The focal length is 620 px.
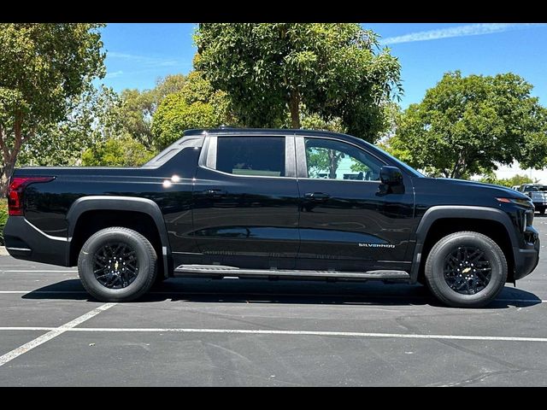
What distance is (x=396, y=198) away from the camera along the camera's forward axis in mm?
6809

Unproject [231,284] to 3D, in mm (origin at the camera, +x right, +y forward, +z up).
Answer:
(-586, 8609, -1096)

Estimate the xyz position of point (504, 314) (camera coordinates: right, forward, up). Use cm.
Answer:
(249, 668, -118)

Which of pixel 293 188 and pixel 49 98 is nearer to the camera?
pixel 293 188

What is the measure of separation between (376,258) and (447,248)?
787mm

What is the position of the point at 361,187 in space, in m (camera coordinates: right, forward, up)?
(0.97, 6.85, 0.19)

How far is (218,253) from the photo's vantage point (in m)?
6.95

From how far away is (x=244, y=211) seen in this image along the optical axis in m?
6.84

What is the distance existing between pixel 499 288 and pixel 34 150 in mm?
45528

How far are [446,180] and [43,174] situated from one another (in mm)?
4545

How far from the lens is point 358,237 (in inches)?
268

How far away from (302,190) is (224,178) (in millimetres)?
898

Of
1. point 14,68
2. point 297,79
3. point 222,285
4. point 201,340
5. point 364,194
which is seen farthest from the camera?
point 14,68

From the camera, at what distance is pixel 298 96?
61.4 feet

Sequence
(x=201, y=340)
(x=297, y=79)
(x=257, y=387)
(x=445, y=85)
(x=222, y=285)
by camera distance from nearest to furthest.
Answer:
(x=257, y=387) < (x=201, y=340) < (x=222, y=285) < (x=297, y=79) < (x=445, y=85)

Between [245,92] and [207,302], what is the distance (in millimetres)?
11831

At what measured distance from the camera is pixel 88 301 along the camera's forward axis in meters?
7.26

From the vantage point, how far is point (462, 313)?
263 inches

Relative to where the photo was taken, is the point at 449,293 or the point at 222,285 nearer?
the point at 449,293

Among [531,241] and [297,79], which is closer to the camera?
[531,241]

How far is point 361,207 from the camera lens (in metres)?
6.77

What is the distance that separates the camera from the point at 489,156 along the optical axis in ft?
140

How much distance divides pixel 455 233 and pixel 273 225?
2.03 metres
